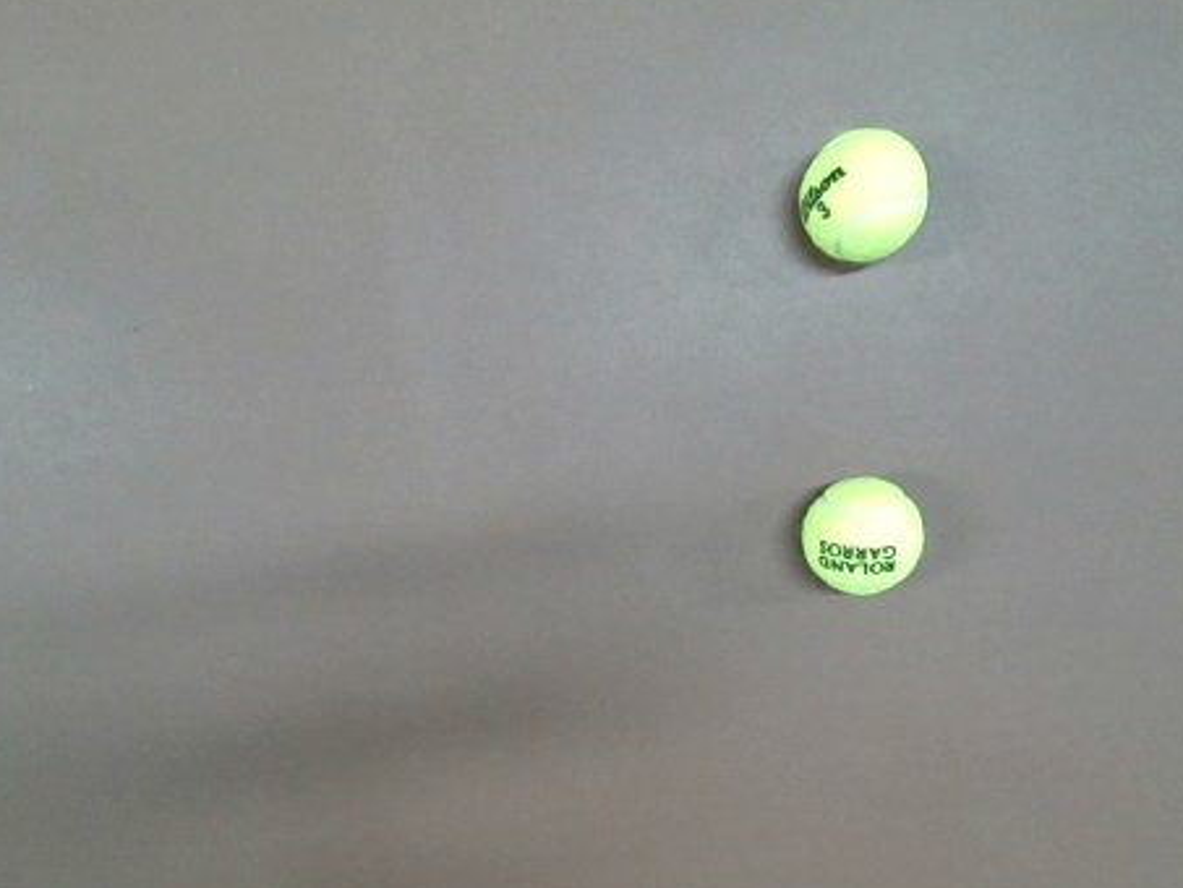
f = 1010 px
The true width of the tennis ball at column 865, row 178 is 2.6 inches.
